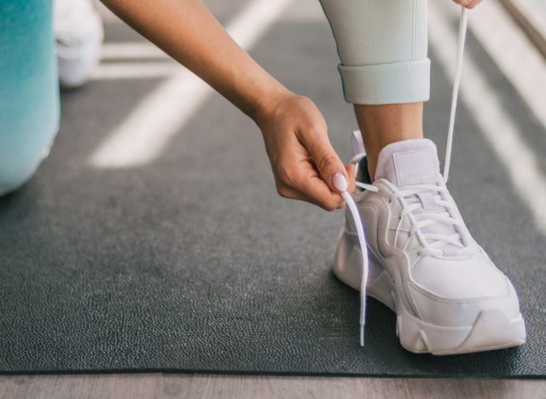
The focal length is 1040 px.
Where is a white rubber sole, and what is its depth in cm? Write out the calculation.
Position in the image: (443, 336)
Opposite edges: (335, 274), (523, 343)
Span in pixels = √((523 - 335)² + (343 - 274)²) = 200 px
True span ≈ 20.2 cm
Distance from the camera = focal length · true span / span in pixels = 1040 · 20.2 / 200 = 105.0 cm
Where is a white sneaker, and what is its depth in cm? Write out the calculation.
Position in the image: (427, 260)
Opposite edges: (378, 159), (480, 350)
Span in pixels = √((480 - 378)² + (350 - 159)²) = 217 px
True span ≈ 22.8 cm
Distance from the camera = focal length · true span / span in pixels = 1040 · 22.8 / 217 = 109.3 cm
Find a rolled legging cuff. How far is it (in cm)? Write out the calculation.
Position in the image: (386, 83)
Opposite edges: (343, 84), (429, 80)
Span in pixels = √((429 - 343)² + (84 - 80)²) = 86 px
True span ≈ 9.0 cm
Distance from the camera = focal length · true span / span in pixels = 1040 · 9.0 / 86 = 108.8 cm
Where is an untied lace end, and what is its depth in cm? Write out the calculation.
Position in the image: (363, 263)
Opposite edges: (348, 193), (363, 344)
Span in pixels = √((363 - 348)² + (344 - 193)²) = 152 px
True span ≈ 16.0 cm
Distance from the camera = focal length · true span / span in pixels = 1040 · 16.0 / 152 = 109.5 cm
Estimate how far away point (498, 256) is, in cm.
126.1
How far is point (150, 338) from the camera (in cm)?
111.2
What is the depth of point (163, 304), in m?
1.168
